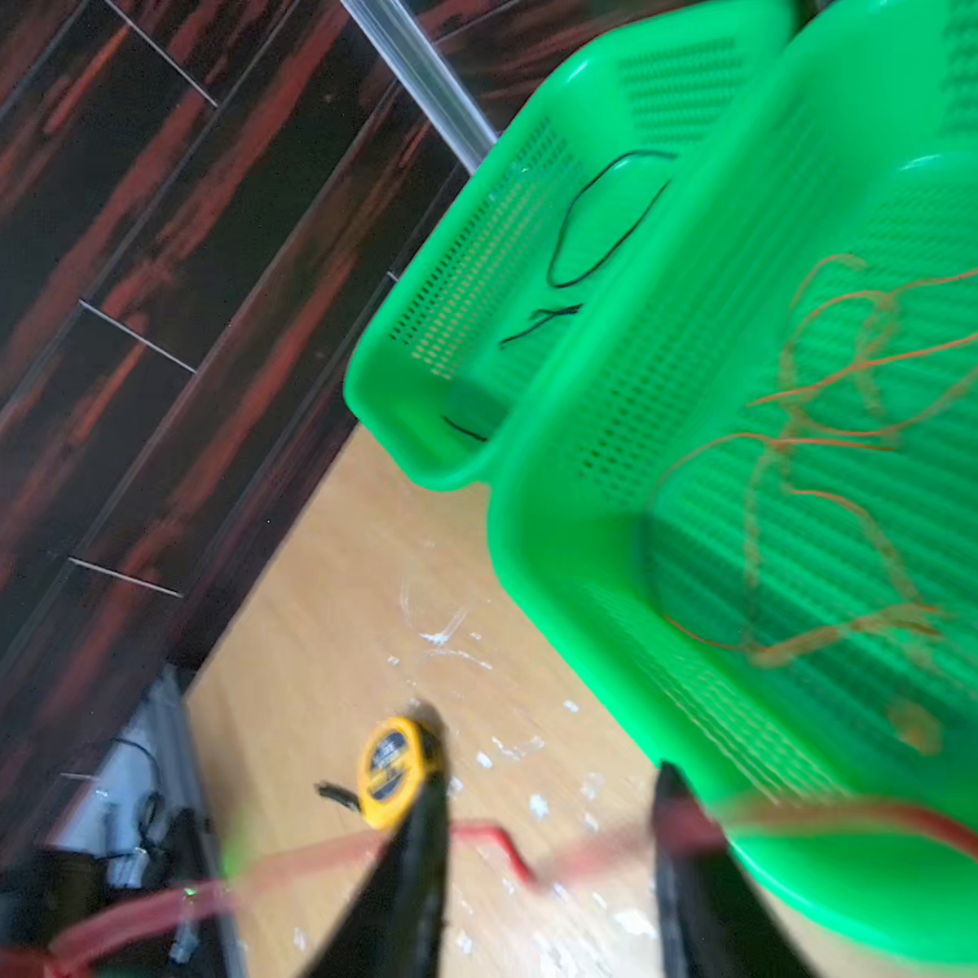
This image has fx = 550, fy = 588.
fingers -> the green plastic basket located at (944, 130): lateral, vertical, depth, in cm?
right 23.3, up 11.6 and forward 30.1

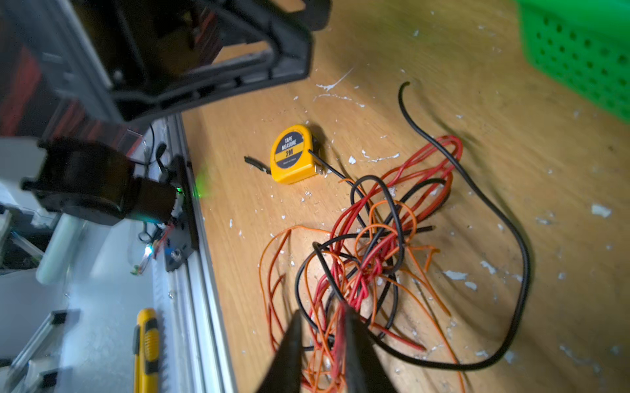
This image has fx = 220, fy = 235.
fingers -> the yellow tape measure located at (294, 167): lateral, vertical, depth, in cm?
left 2.6, up 0.7 and forward 15.8

